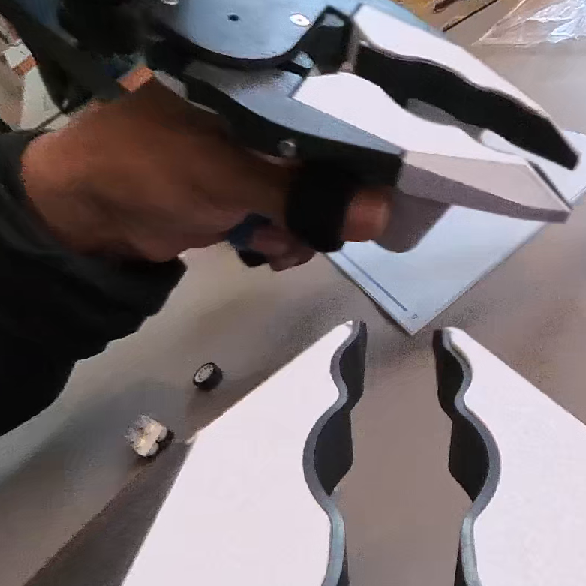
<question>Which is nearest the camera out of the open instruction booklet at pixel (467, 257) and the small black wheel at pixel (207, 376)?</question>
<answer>I'd say the open instruction booklet.</answer>
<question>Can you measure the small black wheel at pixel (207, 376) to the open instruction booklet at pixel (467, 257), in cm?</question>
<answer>Just about 14.2 cm.</answer>
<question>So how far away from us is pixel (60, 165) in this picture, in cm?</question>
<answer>Looks like 26.6 cm.</answer>
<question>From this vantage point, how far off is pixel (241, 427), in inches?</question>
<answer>Roughly 3.9 in.</answer>
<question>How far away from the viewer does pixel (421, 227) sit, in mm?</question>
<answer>It's about 234 mm away.</answer>
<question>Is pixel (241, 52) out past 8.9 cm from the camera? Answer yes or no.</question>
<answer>Yes</answer>
